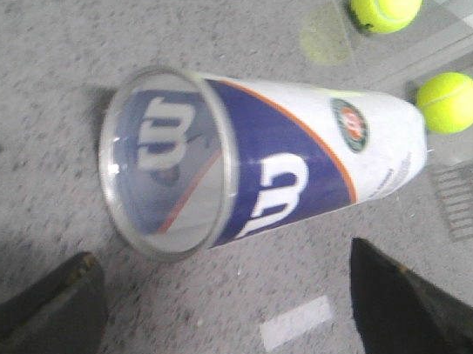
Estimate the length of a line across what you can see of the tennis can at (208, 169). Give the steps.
True size ~ 14.9 cm
Edges: (99, 156), (392, 191)
Size in pixels = sqrt((392 - 99)**2 + (191 - 156)**2) = 295 px
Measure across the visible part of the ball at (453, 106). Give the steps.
True size ~ 6.3 cm
Edges: (438, 75), (464, 129)
Size in pixels = sqrt((464 - 438)**2 + (129 - 75)**2) = 60 px
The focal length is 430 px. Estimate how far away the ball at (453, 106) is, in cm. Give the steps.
Distance = focal length * true size / size in pixels = 430 * 6.3 / 60 = 45.1 cm
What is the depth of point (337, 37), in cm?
38.1
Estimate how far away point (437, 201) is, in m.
0.438
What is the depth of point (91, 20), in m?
0.202
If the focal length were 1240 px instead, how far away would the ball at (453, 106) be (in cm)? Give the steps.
Distance = focal length * true size / size in pixels = 1240 * 6.3 / 60 = 130.2 cm
